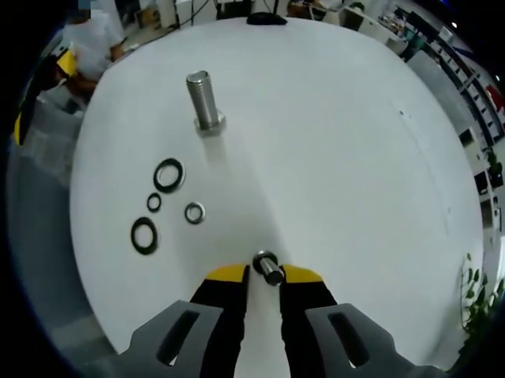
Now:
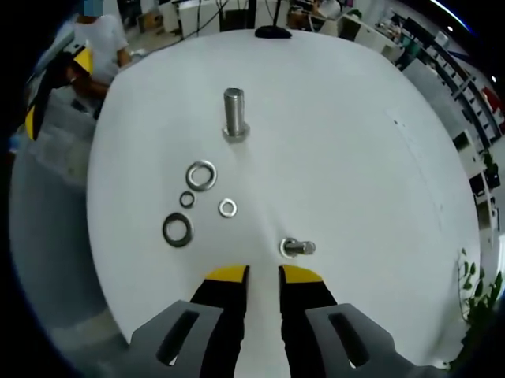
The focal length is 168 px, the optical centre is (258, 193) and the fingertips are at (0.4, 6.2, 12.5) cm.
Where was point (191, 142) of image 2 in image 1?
[166, 139]
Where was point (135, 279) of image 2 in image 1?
[110, 284]
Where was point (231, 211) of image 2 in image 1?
[198, 216]
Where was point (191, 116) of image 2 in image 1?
[167, 109]
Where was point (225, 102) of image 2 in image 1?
[189, 89]
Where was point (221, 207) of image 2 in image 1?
[188, 211]
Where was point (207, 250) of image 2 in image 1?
[174, 258]
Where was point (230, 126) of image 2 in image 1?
[201, 117]
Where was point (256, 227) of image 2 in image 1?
[227, 233]
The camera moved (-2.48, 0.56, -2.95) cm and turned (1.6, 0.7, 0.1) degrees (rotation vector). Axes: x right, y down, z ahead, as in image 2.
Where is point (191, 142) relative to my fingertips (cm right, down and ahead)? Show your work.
Same point in image 1: (166, 139)
Lens distortion: too large to triangulate
Depth: about 18.4 cm
Right of the camera: about -8.0 cm
Down from the camera: about -6.0 cm
From the fingertips = (right, down, depth) - fingertips = (-8.0, -6.0, 18.4) - (0.4, 6.2, 12.5) = (-8.4, -12.2, 5.9) cm
Is that point where the fingertips would close? no
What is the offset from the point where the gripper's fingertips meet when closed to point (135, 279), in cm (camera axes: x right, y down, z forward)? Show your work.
Same point in image 1: (110, 284)
Lens distortion: too large to triangulate
Depth: about 13.1 cm
Right of the camera: about -13.7 cm
Down from the camera: about 9.6 cm
From the fingertips = (right, down, depth) - fingertips = (-13.7, 9.6, 13.1) - (0.4, 6.2, 12.5) = (-14.1, 3.4, 0.6) cm
Is that point where the fingertips would close? no
